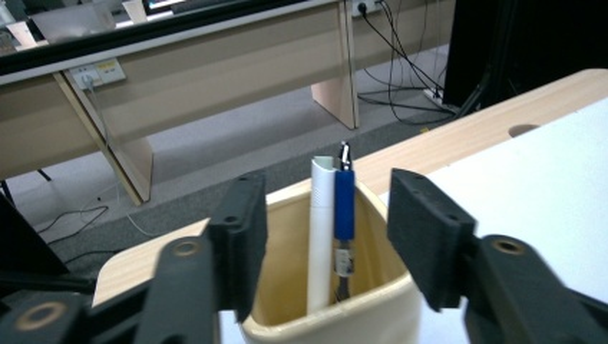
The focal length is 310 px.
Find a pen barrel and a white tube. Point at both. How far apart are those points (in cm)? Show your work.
Pen barrel: at (344, 175), depth ≈ 16.8 cm
White tube: at (321, 194), depth ≈ 16.7 cm
Gap across the image ≈ 1.6 cm
Depth gap = 16.8 - 16.7 = 0.1 cm
Total distance = sqrt(gap across the image^2 + depth gap^2) = sqrt(1.6^2 + 0.1^2) = 1.6 cm
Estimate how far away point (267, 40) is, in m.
1.422
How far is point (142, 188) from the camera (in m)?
1.658
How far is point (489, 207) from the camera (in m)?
0.293
